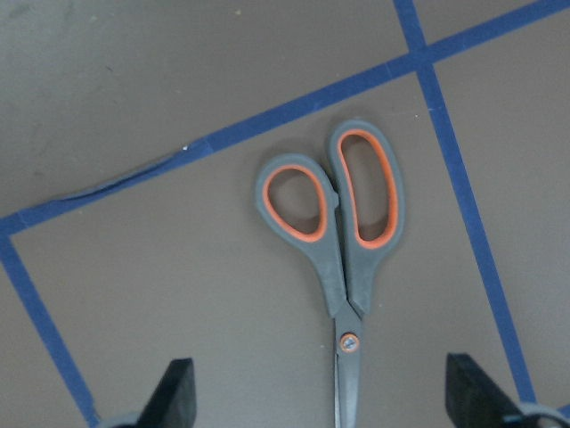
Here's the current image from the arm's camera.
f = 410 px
is the gripper right of the handle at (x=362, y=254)?
[A] No [B] Yes
=> A
Should the robot move its gripper left or right to line up with the scissors?
[A] right [B] left
=> A
In the photo, which way is away from the scissors for the gripper, vertically speaking?
[A] up [B] down
=> B
